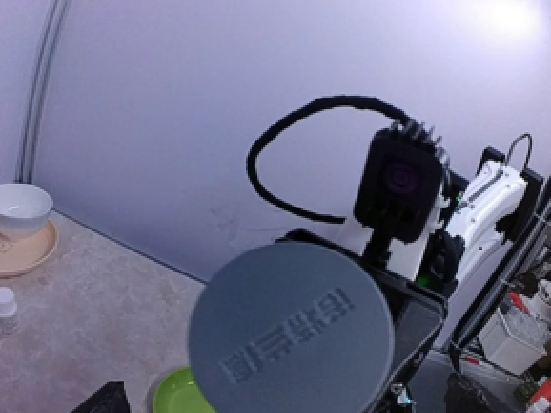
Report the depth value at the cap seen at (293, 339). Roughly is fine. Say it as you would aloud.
Nine centimetres.

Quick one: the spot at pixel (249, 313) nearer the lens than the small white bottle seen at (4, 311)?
Yes.

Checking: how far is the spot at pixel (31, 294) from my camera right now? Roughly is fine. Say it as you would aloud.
Forty-five centimetres.

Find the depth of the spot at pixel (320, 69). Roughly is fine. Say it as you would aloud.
Fifty-eight centimetres.

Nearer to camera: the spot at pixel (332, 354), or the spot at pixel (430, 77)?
The spot at pixel (332, 354).

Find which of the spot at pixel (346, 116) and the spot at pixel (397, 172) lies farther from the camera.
The spot at pixel (346, 116).

